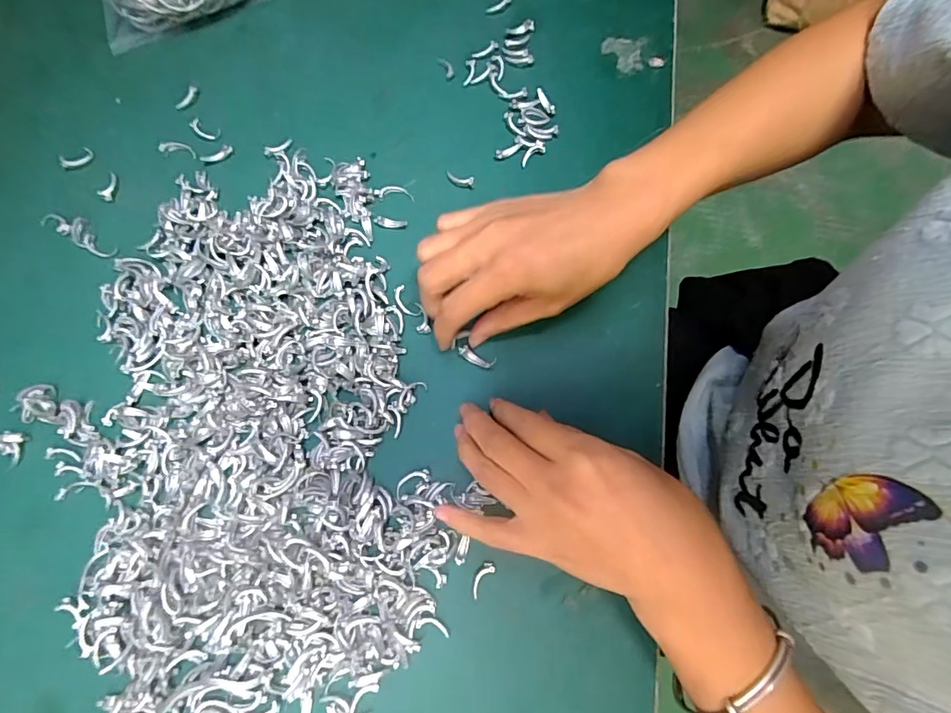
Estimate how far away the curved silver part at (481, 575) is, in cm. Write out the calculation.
Opposite edges: (494, 563), (472, 596)
True size ≈ 2.1 cm
Size in pixels = √((494 − 472)² + (596 − 563)²) = 40 px
Focal length ≈ 500 px
Distance from the camera = focal length × true size / size in pixels = 500 × 2.1 / 40 = 26.2 cm
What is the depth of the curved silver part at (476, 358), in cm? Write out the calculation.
Opposite edges: (457, 348), (493, 366)
True size ≈ 2.5 cm
Size in pixels = √((493 − 457)² + (366 − 348)²) = 40 px
Distance from the camera = focal length × true size / size in pixels = 500 × 2.5 / 40 = 31.2 cm
